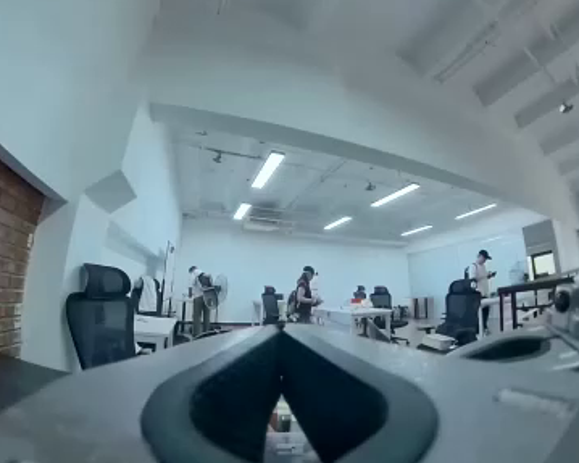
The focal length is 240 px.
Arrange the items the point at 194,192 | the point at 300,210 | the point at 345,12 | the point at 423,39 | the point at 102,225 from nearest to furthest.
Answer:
the point at 102,225, the point at 345,12, the point at 423,39, the point at 194,192, the point at 300,210

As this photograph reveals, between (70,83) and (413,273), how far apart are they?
6577 mm

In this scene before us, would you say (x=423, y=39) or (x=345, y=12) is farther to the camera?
(x=423, y=39)

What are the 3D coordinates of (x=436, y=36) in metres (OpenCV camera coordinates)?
(1.581, -1.978, 1.861)

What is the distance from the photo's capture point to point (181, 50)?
130.0cm

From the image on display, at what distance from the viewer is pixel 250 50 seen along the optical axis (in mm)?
1507

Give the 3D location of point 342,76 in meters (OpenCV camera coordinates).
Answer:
(0.475, -1.312, 1.811)

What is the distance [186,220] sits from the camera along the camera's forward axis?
483.6 centimetres

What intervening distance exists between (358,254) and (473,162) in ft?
11.535

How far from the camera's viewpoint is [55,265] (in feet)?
2.586

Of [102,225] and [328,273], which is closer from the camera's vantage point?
[102,225]

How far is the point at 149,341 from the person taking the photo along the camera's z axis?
1.466m

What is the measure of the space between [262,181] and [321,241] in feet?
7.368

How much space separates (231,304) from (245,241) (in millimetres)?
1350

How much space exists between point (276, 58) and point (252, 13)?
1.938 feet

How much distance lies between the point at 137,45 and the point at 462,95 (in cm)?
380.5

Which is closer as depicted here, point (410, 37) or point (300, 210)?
point (410, 37)

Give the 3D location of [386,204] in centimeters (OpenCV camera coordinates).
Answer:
(207.1, -55.9, 500.8)

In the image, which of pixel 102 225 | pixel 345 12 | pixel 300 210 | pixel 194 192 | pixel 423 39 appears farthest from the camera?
pixel 300 210

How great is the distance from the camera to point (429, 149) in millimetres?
2062

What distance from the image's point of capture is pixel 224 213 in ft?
16.699

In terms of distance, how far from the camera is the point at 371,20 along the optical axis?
5.777 ft

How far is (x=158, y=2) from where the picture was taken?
1.156 m
